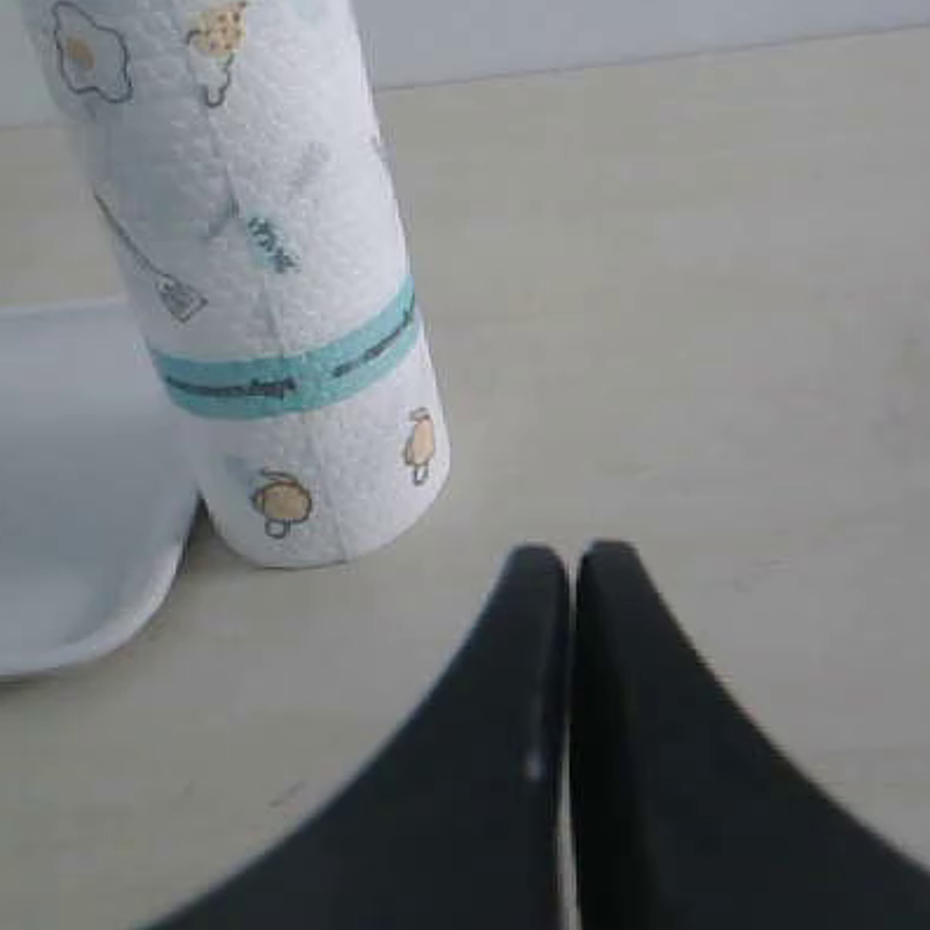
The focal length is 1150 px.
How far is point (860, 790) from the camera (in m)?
0.289
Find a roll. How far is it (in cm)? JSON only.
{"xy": [233, 179], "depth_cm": 29.8}
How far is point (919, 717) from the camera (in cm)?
30.4
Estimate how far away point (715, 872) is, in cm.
6.4
